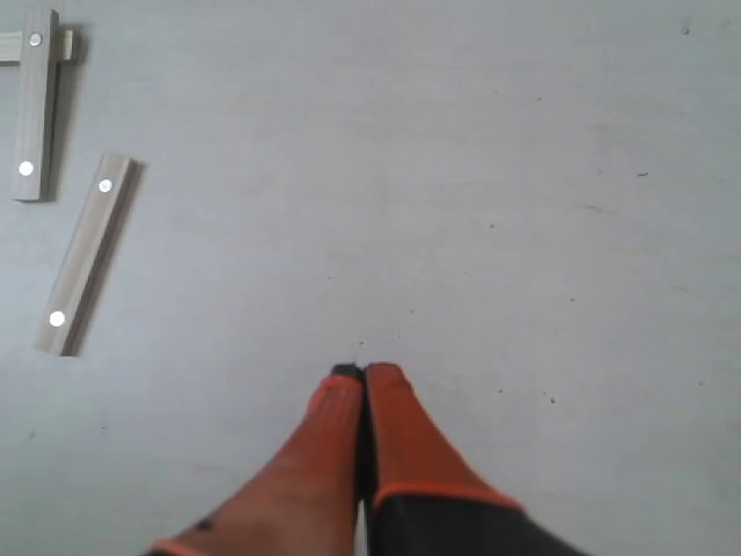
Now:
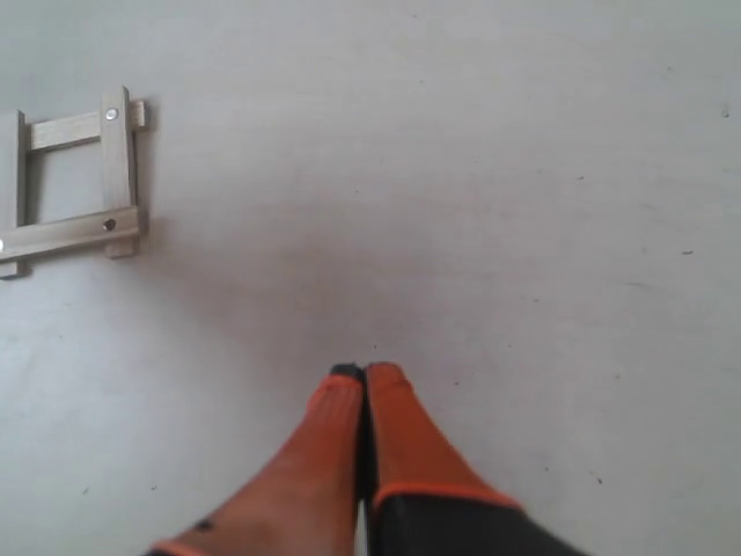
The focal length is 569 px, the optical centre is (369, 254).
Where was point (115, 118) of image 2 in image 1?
[38, 45]
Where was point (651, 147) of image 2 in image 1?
[609, 67]
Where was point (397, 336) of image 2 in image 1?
[351, 269]
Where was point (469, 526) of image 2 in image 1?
on the gripper
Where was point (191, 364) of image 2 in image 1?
[137, 305]
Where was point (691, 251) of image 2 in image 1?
[647, 174]
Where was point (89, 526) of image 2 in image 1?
[40, 471]
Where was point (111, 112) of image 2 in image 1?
[35, 38]
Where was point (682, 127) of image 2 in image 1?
[641, 46]
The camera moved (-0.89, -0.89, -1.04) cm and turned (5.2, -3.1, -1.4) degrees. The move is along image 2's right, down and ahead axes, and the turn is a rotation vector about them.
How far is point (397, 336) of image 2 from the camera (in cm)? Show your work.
In image 1: (351, 269)
Lens distortion: small
Corrected for the turn = (351, 269) rotated by (-5.2, 3.1, 1.4) degrees = (381, 321)
Disparity in x = 381 - 397 = -16 px
Pixels from centre = 381 - 369 = 12 px
Depth = (focal length * move right - pixels from centre * move ahead) / disparity = (569 * (-0.89) - 12 * (-1.04)) / (-16) = (-506.41 - (-12.48)) / (-16) = -493.93 / (-16) = 30.9 cm
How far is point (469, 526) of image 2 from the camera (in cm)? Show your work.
In image 1: it moves with the camera, so can't triangulate
Depth: about 6.4 cm
